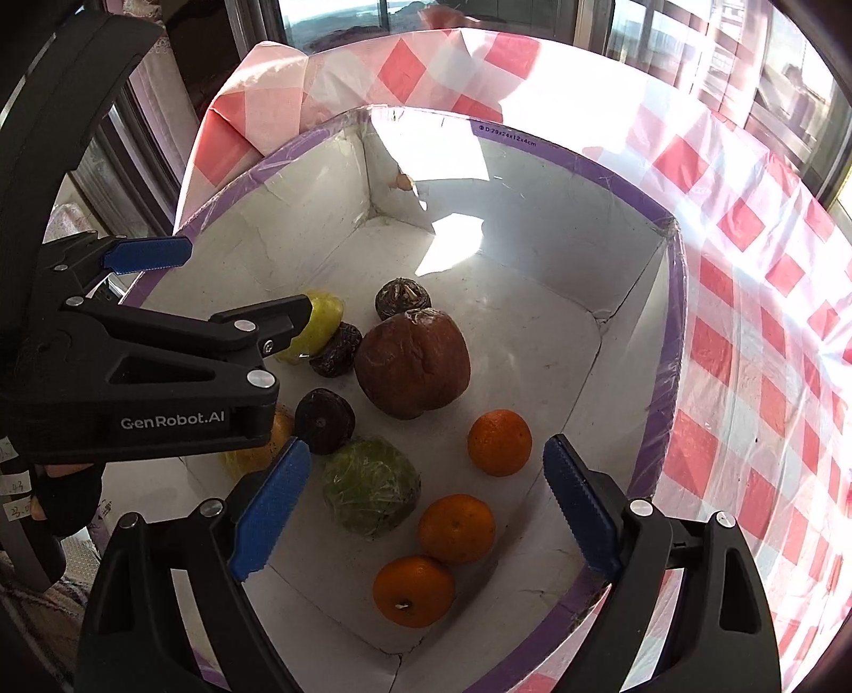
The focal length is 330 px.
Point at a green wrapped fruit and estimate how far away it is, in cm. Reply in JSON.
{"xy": [371, 485], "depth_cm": 16.4}
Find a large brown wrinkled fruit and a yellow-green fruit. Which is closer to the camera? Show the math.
Large brown wrinkled fruit: pixel (413, 365), depth: about 17.2 cm
Yellow-green fruit: pixel (320, 320), depth: about 20.8 cm
Compare the depths: 17.2 < 20.8
Closer to the camera: large brown wrinkled fruit
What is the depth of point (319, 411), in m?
0.193
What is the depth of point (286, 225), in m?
0.219
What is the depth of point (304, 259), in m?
0.256
